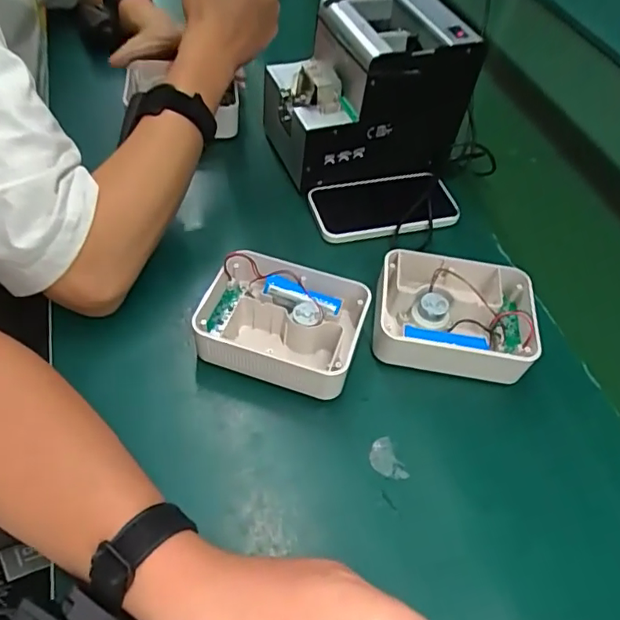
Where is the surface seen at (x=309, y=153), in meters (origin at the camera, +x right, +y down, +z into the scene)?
(-0.001, -0.156, 0.540)

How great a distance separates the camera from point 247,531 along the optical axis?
35.9 centimetres

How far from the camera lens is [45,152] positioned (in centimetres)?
38.6

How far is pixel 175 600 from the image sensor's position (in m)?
0.261

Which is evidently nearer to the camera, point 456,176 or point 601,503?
point 601,503

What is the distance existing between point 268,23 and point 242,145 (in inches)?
5.94

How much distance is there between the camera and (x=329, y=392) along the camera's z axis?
0.421 m

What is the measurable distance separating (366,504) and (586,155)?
0.505 meters

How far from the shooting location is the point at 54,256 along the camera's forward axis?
1.287ft

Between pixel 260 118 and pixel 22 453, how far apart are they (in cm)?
48.2

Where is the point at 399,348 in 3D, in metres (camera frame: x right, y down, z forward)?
(0.071, 0.031, 0.434)

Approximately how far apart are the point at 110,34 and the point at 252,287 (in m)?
0.455

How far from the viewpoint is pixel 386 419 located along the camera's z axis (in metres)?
0.425

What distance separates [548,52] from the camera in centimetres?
117.9

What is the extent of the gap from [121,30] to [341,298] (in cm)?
51.6

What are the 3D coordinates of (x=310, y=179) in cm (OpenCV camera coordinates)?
(0.0, -13.6, 56.2)

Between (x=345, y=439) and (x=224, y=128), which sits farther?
(x=224, y=128)

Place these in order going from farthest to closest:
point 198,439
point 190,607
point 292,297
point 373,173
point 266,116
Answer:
1. point 266,116
2. point 373,173
3. point 292,297
4. point 198,439
5. point 190,607

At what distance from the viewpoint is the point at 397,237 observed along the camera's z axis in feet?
1.805

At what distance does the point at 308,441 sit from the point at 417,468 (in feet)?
0.273

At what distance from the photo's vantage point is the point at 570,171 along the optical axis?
0.657 meters

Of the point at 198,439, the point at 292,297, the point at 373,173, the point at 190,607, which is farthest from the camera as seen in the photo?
the point at 373,173
